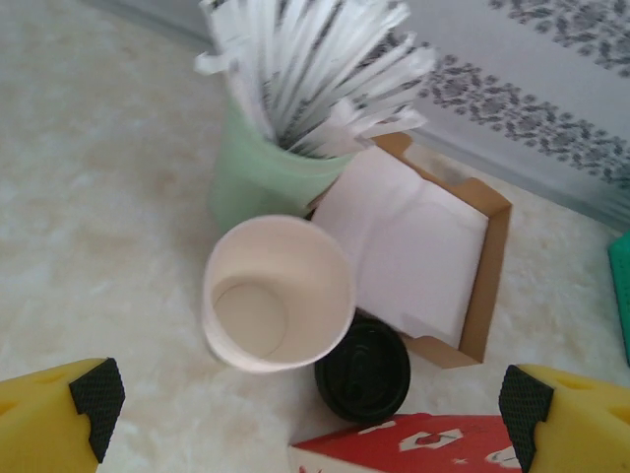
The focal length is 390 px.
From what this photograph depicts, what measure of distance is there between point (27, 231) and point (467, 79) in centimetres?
50.4

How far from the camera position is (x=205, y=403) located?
1.057 ft

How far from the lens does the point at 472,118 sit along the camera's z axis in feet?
1.744

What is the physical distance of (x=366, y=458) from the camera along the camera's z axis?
232 mm

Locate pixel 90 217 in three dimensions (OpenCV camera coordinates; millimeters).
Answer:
(-199, -20, 350)

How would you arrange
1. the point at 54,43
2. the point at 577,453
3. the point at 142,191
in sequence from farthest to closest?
the point at 54,43 → the point at 142,191 → the point at 577,453

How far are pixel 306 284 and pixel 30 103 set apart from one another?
13.00 inches

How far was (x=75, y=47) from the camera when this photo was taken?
41.3 centimetres

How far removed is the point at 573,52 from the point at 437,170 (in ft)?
0.634

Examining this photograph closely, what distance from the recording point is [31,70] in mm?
387

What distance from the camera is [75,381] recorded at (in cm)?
7.8

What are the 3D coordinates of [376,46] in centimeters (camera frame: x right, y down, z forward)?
(5.0, -14.1, 28.1)

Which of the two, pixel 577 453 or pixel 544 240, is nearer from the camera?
pixel 577 453

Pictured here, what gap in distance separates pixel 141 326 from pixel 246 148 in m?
0.180

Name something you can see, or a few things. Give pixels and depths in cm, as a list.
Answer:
- brown napkin box (413, 246): 43.3 cm

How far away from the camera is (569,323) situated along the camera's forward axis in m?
0.494

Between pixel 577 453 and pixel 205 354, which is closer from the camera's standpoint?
pixel 577 453

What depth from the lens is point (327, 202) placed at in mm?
419
